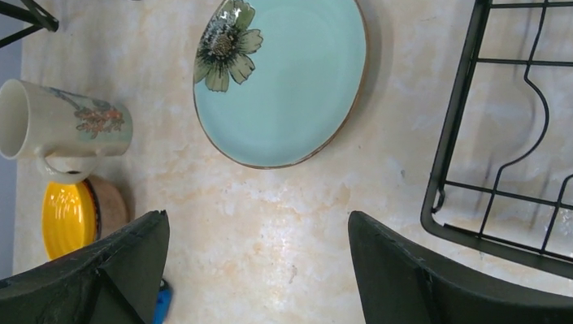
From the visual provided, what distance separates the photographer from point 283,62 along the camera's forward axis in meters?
0.36

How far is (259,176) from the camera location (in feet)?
1.24

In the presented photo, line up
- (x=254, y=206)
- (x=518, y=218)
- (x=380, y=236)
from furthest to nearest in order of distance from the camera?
(x=254, y=206) > (x=518, y=218) > (x=380, y=236)

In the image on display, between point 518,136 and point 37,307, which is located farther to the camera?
point 518,136

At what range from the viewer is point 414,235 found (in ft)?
0.98

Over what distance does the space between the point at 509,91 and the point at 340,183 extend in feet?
0.49

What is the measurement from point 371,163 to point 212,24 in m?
0.23

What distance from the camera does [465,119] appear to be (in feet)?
0.93

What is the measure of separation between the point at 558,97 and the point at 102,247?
29.8cm

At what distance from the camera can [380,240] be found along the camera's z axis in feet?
0.36

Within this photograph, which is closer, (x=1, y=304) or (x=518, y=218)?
(x=1, y=304)

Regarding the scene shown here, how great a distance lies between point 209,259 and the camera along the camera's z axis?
40.9cm

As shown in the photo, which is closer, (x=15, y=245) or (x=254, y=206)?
(x=254, y=206)

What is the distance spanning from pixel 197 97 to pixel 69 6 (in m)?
0.37

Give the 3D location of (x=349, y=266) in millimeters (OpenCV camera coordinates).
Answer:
(57, 97, 326)

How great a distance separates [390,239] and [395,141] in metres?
0.21

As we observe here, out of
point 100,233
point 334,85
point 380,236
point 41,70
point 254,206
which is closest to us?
point 380,236

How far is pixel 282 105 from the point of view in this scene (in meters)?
0.36

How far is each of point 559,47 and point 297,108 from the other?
20.4 centimetres

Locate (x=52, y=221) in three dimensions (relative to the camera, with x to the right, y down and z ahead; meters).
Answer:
(-0.316, 0.080, 0.450)

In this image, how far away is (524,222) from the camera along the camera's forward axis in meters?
0.26

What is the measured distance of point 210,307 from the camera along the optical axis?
16.03 inches

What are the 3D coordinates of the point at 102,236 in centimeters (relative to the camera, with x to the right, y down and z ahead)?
(-22.6, 9.2, 41.5)
